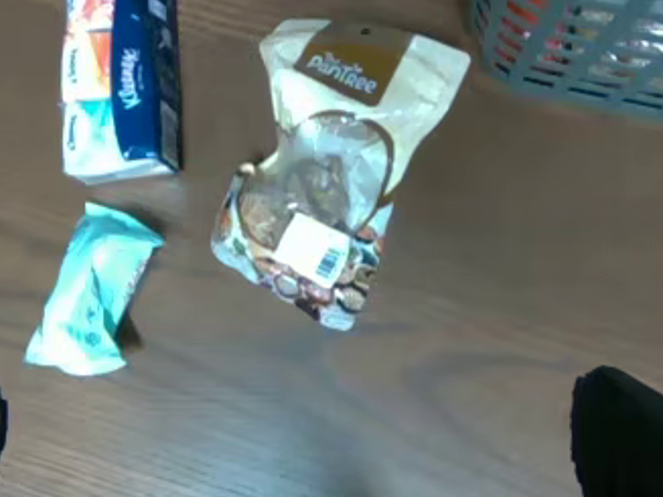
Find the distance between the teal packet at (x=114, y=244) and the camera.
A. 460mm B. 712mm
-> A.
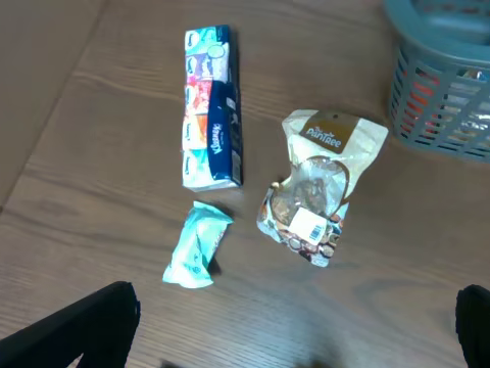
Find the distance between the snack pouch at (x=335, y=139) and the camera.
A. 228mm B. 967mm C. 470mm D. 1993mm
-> C.
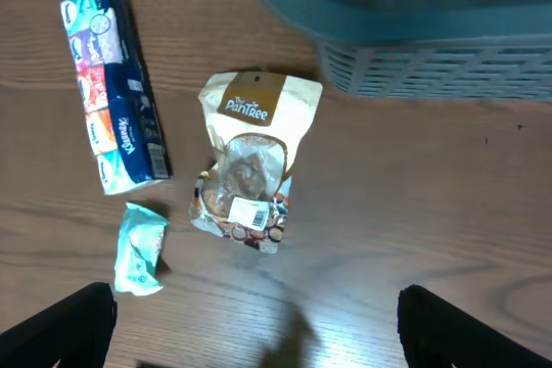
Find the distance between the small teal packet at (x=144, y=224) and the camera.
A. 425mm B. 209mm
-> A.
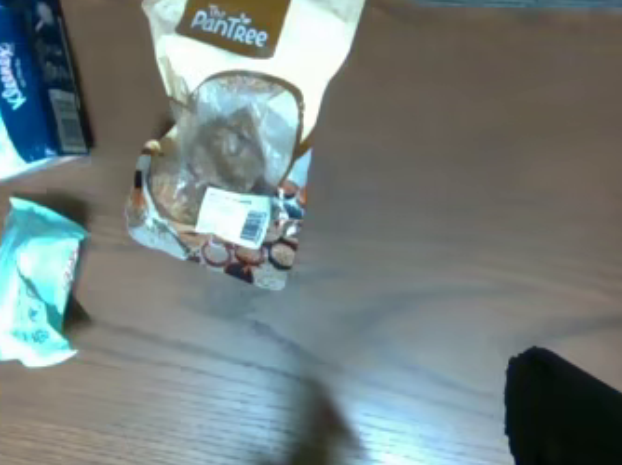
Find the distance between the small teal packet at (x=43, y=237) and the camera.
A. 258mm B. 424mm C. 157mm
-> B.
